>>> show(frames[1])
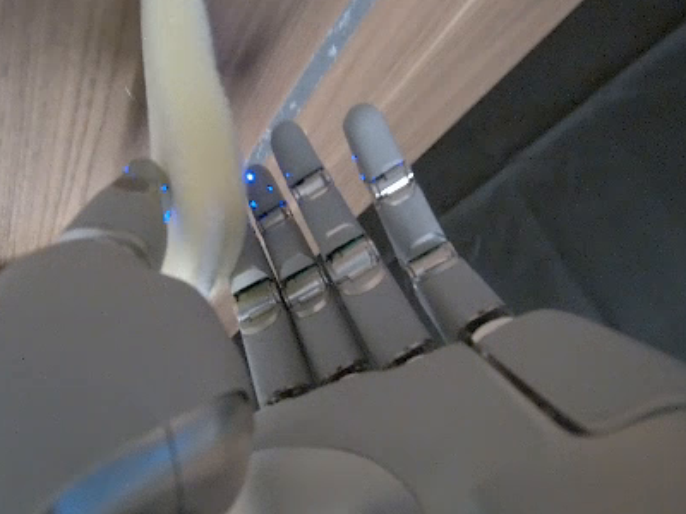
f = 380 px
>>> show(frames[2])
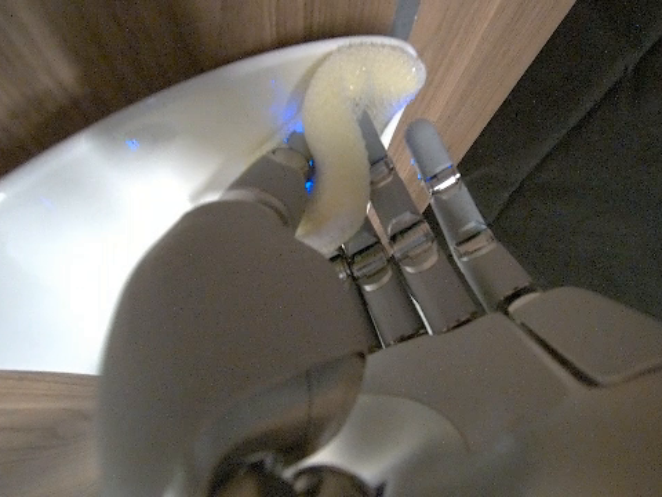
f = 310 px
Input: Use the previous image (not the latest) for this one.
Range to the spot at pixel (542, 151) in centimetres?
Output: roughly 43.5 cm
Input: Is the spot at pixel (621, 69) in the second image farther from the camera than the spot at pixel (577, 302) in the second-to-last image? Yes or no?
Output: no
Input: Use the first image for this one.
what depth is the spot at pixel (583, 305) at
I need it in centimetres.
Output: roughly 42.7 cm
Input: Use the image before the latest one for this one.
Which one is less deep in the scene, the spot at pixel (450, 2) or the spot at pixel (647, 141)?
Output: the spot at pixel (450, 2)
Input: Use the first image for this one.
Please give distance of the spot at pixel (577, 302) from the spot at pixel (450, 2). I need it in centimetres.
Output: roughly 30.7 cm
